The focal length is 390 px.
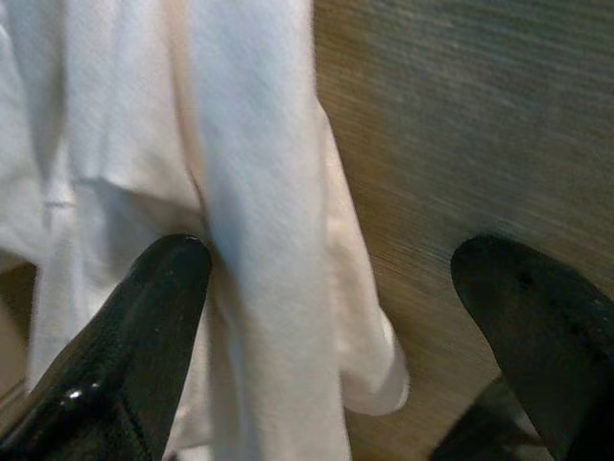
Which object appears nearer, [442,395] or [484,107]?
[484,107]

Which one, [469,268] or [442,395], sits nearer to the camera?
[469,268]

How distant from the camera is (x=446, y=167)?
3.48 inches

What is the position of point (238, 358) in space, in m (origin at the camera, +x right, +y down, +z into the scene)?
(-0.017, 0.034, 0.100)

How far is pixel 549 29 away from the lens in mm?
67

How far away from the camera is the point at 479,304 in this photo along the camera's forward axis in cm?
9.2

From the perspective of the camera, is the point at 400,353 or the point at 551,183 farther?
the point at 400,353

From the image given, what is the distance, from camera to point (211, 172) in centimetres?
8.5

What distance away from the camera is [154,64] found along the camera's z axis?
0.260 feet

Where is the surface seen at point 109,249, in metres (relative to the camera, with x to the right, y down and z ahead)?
(-0.051, 0.006, 0.101)

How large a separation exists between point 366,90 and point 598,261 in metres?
0.064

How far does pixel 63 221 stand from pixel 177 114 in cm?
5.2

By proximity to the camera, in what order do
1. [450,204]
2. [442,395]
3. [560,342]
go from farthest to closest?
[442,395], [450,204], [560,342]

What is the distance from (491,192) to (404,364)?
66 mm

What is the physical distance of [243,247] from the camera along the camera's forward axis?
0.086m

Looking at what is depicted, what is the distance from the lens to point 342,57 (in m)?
0.081

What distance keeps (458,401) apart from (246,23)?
13.2cm

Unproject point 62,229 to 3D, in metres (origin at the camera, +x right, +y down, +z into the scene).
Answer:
(-0.068, 0.001, 0.110)

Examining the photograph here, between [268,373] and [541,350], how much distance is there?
2.33 inches

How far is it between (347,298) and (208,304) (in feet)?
0.119

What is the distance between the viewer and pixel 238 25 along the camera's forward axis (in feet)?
0.234

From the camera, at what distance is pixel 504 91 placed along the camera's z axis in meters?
0.075

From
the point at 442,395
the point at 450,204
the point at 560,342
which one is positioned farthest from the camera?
the point at 442,395
